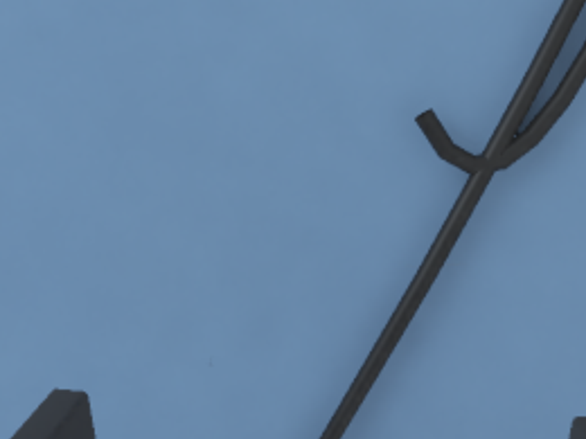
Along the camera's viewing axis, the surface at 264,109 is 183 mm out.
The surface at 172,318 lies at roughly 194 mm from the camera.
From the lens, the surface at 539,100 is about 182 mm away.
The segment joining the surface at 539,100 and the surface at 289,201 has a length of 76 mm.
